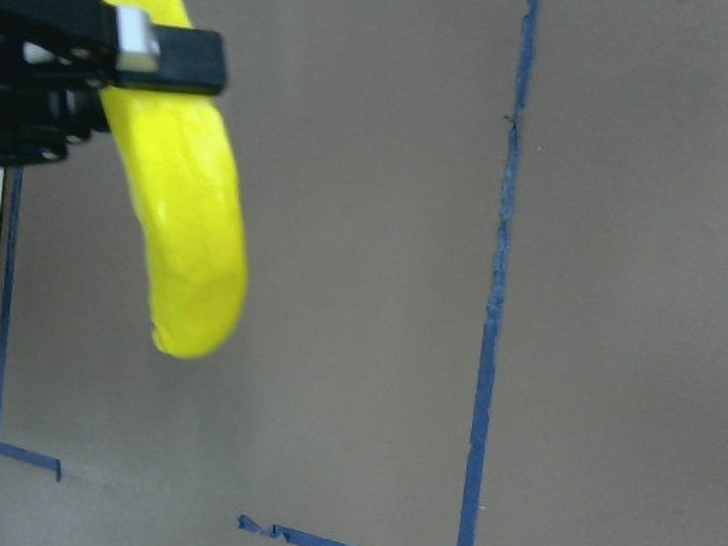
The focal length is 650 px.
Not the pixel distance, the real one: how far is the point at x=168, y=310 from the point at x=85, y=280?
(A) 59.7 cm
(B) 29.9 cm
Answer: B
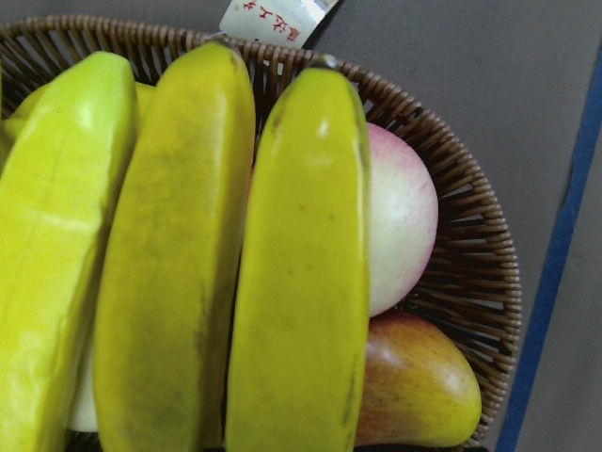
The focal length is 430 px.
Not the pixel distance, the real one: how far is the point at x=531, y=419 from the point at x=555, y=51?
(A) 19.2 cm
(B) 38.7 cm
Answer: A
